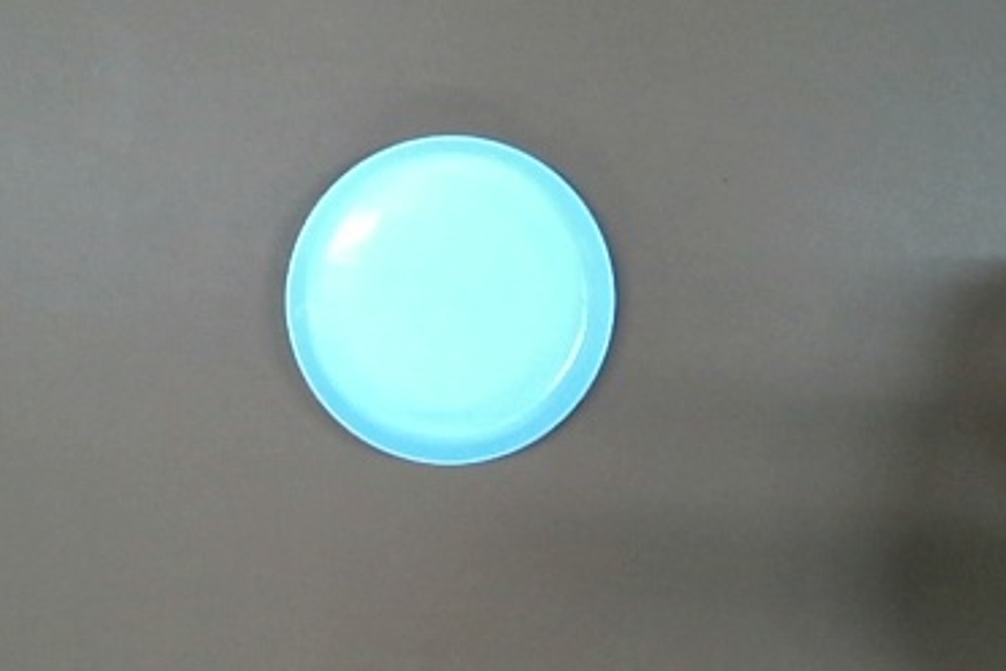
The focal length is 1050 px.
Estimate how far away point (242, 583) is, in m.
0.632
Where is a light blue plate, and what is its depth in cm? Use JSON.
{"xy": [450, 282], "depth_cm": 60.2}
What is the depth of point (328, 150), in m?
0.608
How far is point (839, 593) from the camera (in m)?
0.612
